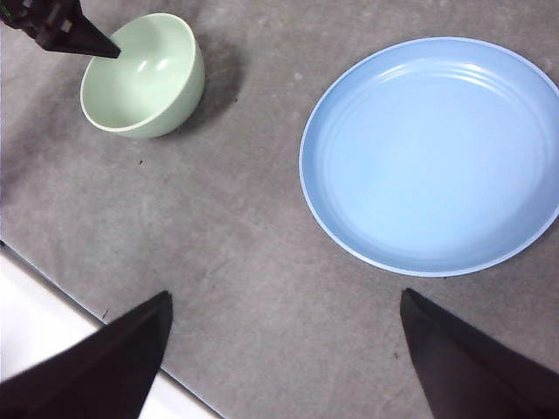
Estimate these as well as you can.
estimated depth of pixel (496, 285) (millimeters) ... 280
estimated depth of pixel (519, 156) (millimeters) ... 303
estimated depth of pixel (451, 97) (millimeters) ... 336
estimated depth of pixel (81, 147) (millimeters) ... 458
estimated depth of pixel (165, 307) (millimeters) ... 115
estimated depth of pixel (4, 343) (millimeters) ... 399
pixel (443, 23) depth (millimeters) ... 362
